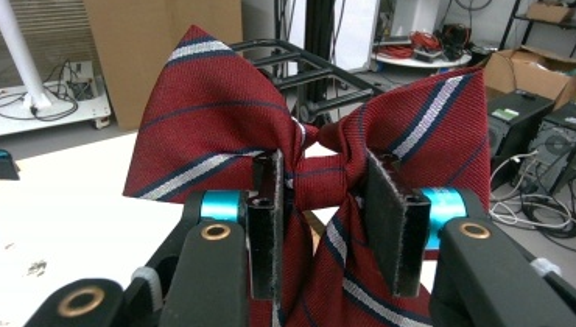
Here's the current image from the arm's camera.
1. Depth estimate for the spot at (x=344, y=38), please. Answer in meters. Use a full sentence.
The spot at (x=344, y=38) sits 2.258 meters from the camera.
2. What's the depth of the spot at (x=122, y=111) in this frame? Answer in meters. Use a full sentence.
From where the picture was taken, the spot at (x=122, y=111) is about 1.794 meters away.
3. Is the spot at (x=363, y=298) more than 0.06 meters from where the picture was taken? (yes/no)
yes
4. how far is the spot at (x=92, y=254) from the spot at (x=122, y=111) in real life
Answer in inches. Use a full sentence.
The spot at (x=122, y=111) and the spot at (x=92, y=254) are 64.9 inches apart.
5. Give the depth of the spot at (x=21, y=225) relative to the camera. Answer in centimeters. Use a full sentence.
The estimated depth of the spot at (x=21, y=225) from the camera is 37.1 centimeters.
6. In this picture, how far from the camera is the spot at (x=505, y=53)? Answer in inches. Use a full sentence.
The z-distance from the camera to the spot at (x=505, y=53) is 88.4 inches.
